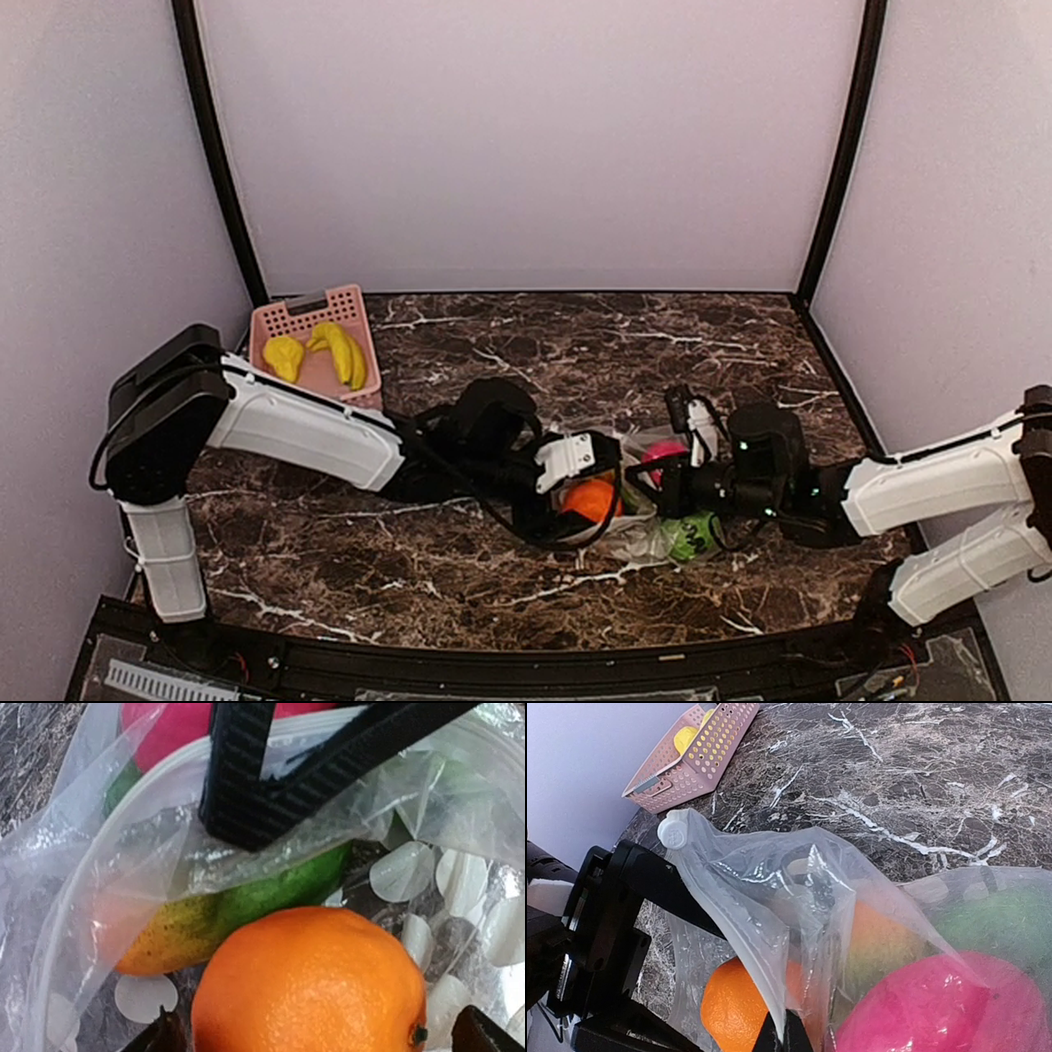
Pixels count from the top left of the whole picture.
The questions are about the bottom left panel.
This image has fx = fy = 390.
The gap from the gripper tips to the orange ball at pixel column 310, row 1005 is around 0.016 m.
